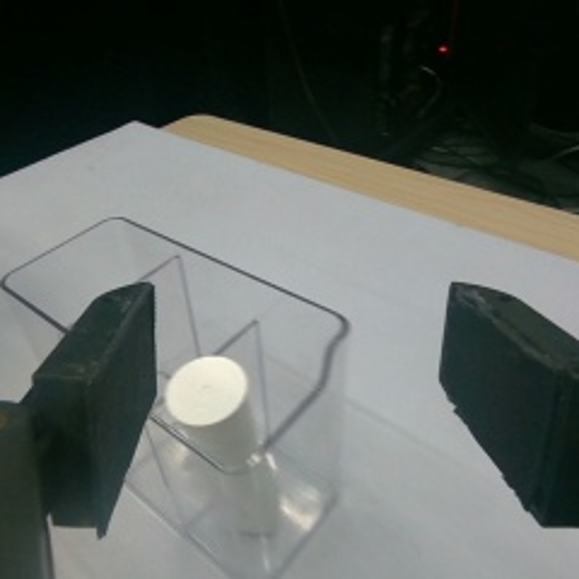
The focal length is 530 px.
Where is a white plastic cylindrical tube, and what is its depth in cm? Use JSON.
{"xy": [208, 384], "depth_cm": 16.4}
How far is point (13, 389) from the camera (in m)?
0.300
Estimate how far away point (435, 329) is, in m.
0.304
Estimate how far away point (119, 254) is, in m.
0.234
